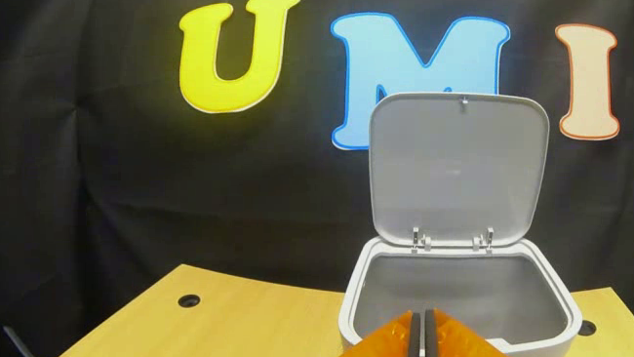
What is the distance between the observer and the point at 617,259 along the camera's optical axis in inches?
18.64

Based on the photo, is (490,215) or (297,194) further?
(297,194)

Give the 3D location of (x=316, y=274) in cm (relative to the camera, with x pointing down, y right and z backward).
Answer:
(24.2, -1.2, -67.6)

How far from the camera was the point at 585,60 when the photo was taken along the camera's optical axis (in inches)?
16.35

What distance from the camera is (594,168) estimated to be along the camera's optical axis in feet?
1.509

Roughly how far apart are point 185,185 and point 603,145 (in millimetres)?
962

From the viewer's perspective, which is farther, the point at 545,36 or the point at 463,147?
the point at 545,36

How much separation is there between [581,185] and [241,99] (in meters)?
0.752

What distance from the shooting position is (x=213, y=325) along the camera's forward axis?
0.538 metres

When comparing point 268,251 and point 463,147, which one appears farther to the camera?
point 268,251

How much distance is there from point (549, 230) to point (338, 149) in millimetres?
493

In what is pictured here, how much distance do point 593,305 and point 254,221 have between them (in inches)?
30.58

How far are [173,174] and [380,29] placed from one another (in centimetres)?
59.2

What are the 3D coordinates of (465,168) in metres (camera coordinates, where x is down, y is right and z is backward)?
(-0.012, 0.148, -0.285)

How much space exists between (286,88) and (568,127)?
1.901 ft

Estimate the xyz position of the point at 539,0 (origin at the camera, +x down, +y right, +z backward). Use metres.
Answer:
(-0.433, 0.410, -0.414)

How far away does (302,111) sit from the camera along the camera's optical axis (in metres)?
0.595

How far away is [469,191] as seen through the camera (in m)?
0.293

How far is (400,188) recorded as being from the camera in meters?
0.314

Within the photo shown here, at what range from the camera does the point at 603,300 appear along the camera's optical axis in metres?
0.406

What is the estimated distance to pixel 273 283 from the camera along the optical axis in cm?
71.4
